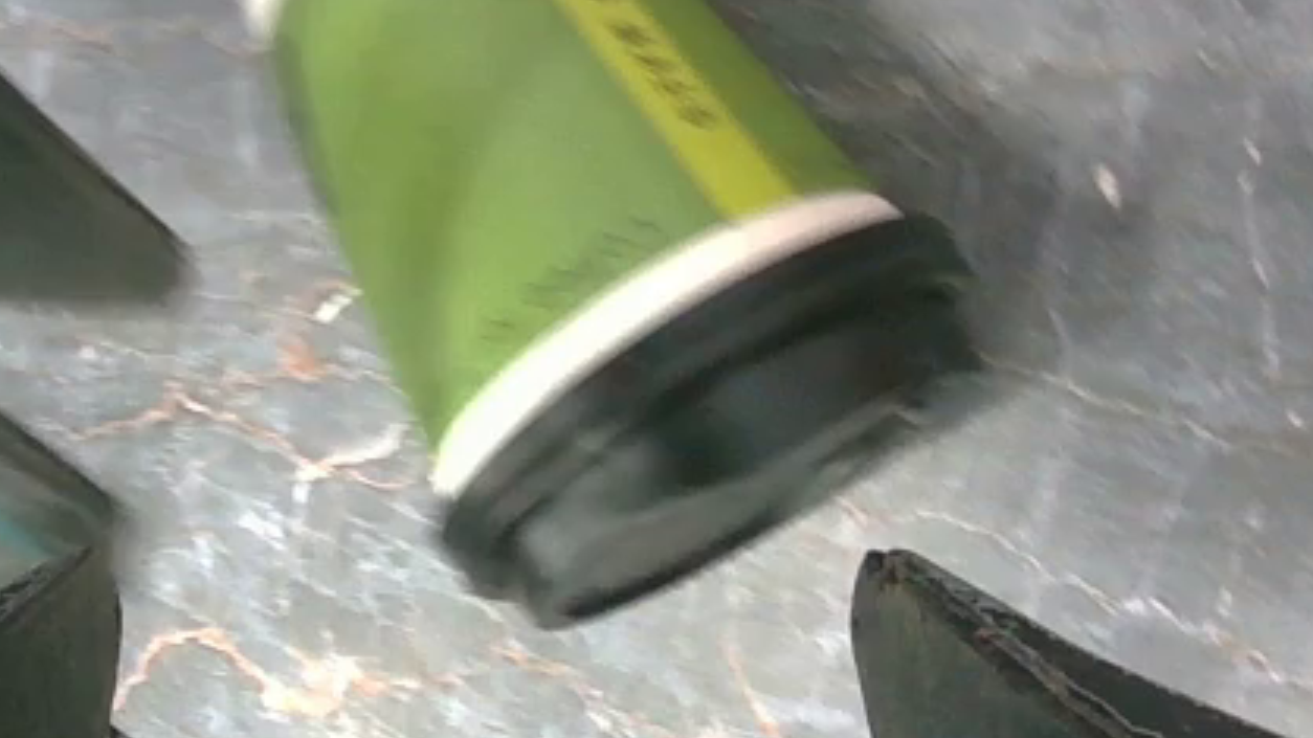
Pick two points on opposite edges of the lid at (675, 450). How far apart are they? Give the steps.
True span ~ 7.5 cm
Edges: (466, 568), (953, 294)
Span in pixels = sqrt((953 - 466)**2 + (568 - 294)**2) = 559 px
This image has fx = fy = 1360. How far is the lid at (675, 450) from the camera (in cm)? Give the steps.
Depth = focal length * true span / span in pixels = 1360 * 7.5 / 559 = 18.2 cm
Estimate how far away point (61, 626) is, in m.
0.130
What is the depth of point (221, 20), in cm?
31.4
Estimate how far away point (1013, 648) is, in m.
0.110
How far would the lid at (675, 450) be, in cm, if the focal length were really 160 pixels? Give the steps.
Depth = focal length * true span / span in pixels = 160 * 7.5 / 559 = 2.1 cm
